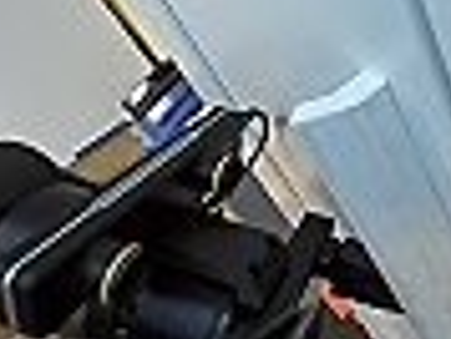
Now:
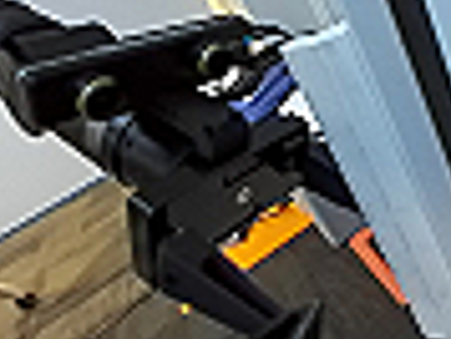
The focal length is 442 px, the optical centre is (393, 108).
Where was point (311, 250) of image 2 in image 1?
hidden
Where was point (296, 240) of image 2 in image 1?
hidden
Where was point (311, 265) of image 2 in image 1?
hidden
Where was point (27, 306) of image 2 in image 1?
out of view
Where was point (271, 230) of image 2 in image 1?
hidden
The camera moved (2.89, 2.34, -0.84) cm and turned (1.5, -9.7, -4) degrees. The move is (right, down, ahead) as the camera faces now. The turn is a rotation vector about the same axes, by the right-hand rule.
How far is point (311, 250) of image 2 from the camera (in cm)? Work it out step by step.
Same point in image 1: hidden, so can't triangulate
Depth by eye ≈ 172.2 cm
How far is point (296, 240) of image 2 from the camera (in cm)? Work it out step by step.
Same point in image 1: hidden, so can't triangulate
Depth by eye ≈ 180.2 cm
